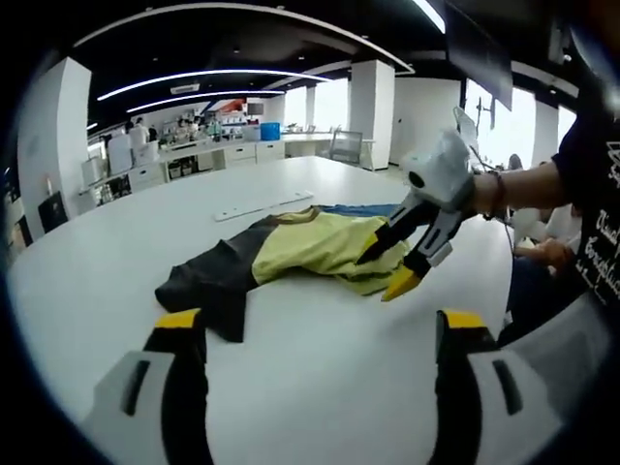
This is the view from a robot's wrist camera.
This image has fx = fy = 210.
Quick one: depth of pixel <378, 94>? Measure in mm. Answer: 3643 millimetres.
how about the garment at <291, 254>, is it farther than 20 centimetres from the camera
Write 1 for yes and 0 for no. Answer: 1
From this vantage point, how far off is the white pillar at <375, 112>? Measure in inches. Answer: 150.0 inches.
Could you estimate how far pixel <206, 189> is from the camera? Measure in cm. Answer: 66.9 centimetres.
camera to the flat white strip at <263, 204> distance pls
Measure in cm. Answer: 54.3 centimetres.
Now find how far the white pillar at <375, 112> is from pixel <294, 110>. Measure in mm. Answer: 3508 millimetres.
